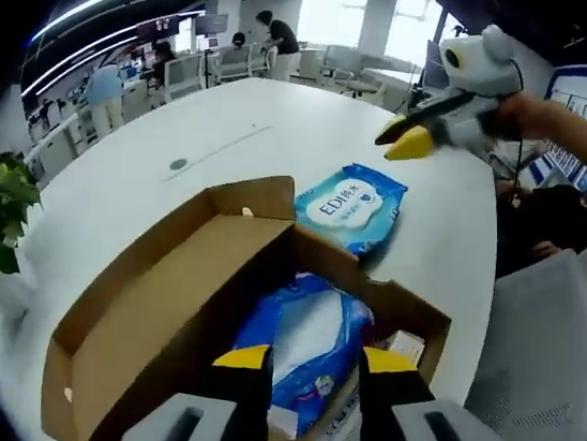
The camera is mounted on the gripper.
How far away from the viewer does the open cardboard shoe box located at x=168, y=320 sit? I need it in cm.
13.4
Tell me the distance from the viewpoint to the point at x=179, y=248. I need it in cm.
25.1
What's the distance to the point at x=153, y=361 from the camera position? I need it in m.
0.106
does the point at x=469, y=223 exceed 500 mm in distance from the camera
no
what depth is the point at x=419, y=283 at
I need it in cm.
24.4
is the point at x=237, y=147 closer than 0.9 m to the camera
yes
